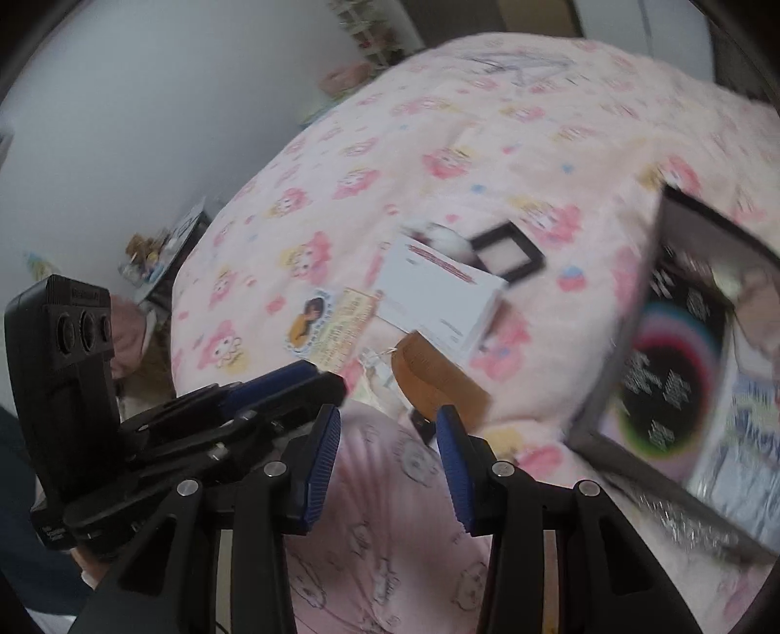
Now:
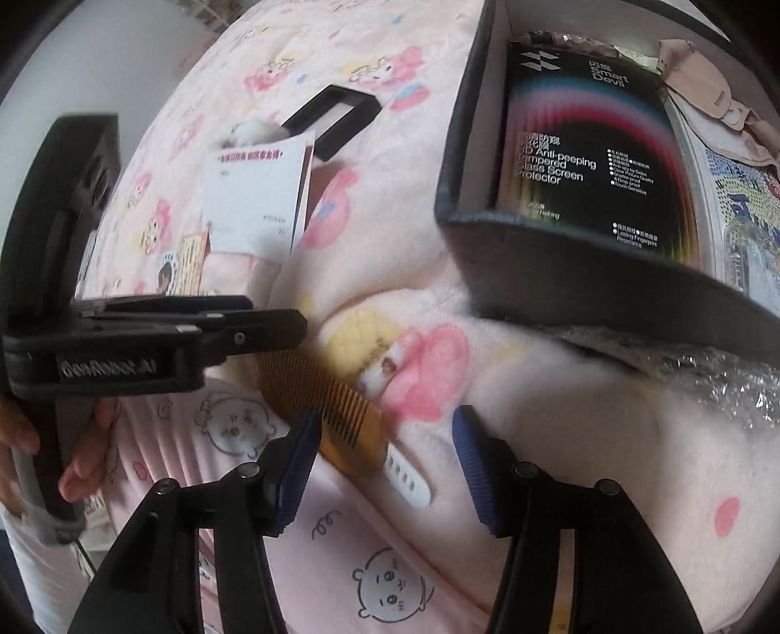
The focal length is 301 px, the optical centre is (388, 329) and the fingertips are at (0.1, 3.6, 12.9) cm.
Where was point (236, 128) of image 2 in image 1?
[432, 227]
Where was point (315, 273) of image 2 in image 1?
[487, 394]
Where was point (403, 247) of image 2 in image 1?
[542, 398]
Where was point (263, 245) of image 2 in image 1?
[434, 340]
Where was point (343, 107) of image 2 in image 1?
[514, 246]
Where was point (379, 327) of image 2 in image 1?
[515, 441]
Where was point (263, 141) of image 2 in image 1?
[456, 257]
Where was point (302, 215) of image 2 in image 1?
[477, 339]
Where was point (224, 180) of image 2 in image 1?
[409, 267]
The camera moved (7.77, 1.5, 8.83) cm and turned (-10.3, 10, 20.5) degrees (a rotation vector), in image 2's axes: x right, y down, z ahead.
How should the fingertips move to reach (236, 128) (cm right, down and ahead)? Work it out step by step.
In image 1: (432, 227)
Lens distortion: too large to triangulate
Depth ≈ 19.0 cm
Right of the camera ≈ -13.0 cm
Down from the camera ≈ -17.3 cm
Offset = (right, down, depth) − fingertips = (-13.0, -17.3, 19.0) − (0.1, 3.6, 12.9) = (-13.1, -20.9, 6.1) cm
Between the fingers? no
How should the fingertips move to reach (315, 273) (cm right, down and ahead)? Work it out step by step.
In image 1: (487, 394)
Lens distortion: too large to triangulate
Depth ≈ 14.3 cm
Right of the camera ≈ -3.6 cm
Down from the camera ≈ -2.8 cm
Offset = (right, down, depth) − fingertips = (-3.6, -2.8, 14.3) − (0.1, 3.6, 12.9) = (-3.7, -6.4, 1.4) cm
Between the fingers? no
